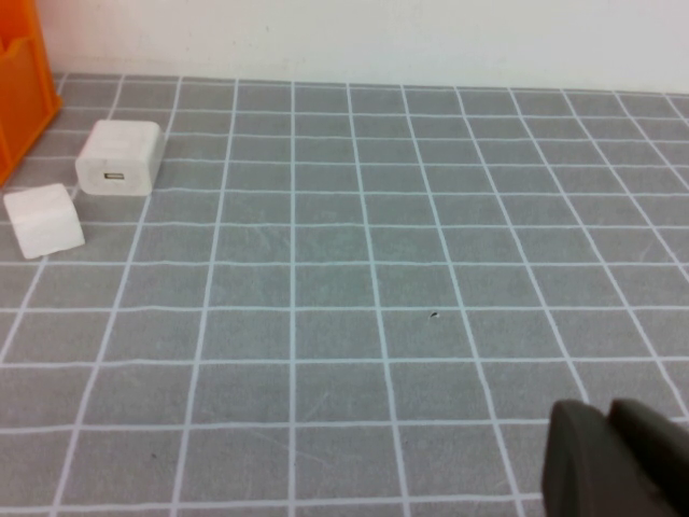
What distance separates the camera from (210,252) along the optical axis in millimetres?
389

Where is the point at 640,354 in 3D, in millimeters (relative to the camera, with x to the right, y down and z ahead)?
(158, 44, 350)

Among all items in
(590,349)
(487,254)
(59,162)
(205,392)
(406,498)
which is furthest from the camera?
(59,162)

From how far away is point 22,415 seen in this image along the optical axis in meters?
0.298

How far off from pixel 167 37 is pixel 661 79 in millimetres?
429

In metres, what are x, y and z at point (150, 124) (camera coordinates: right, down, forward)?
(-0.130, -0.100, 0.444)

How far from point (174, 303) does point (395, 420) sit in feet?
0.449

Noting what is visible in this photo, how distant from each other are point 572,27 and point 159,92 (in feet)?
1.132

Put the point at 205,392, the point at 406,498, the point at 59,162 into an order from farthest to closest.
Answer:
the point at 59,162 > the point at 205,392 > the point at 406,498

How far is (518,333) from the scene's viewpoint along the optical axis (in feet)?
1.166

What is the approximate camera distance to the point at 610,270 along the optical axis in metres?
0.400

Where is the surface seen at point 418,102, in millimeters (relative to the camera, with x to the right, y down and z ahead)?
(63, -142, 548)

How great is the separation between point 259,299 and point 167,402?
0.080 meters

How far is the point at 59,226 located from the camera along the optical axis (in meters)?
0.372

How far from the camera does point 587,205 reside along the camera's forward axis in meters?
0.450

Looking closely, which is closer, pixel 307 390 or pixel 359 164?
pixel 307 390

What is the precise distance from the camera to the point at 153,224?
15.98 inches

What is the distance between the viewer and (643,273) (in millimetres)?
400

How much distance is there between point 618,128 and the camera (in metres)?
0.534

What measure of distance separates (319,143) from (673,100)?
0.325m

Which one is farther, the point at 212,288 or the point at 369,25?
the point at 369,25

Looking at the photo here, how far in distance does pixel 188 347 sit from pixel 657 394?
9.33 inches

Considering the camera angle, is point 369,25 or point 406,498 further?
point 369,25
